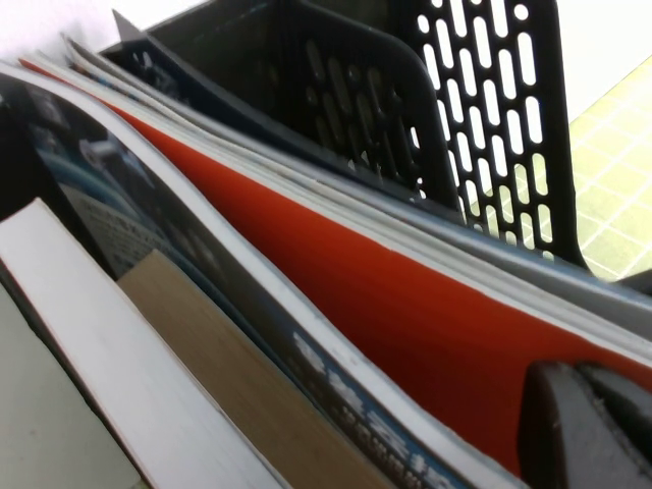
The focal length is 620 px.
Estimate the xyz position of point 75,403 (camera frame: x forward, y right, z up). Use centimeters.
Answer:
(35.5, -14.3, -8.7)

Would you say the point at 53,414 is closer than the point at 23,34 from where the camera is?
No

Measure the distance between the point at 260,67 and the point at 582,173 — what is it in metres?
0.457

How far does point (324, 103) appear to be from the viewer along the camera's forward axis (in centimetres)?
27.7

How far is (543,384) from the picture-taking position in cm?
10.3

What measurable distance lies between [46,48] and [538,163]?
23.0cm

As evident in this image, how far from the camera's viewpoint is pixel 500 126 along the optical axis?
1.022 ft

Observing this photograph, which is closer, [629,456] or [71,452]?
[629,456]

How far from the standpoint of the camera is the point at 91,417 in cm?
37.1

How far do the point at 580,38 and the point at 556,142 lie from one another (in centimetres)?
36.8

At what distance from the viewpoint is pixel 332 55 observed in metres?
0.256

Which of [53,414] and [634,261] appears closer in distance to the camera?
[53,414]

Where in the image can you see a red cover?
(336, 265)

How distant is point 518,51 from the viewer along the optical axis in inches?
11.07

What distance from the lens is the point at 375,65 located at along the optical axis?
0.242 metres

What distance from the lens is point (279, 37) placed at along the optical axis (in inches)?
10.63

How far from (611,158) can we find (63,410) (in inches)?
22.24

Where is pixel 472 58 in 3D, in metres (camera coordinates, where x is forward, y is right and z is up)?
(0.299, 0.069, 0.092)
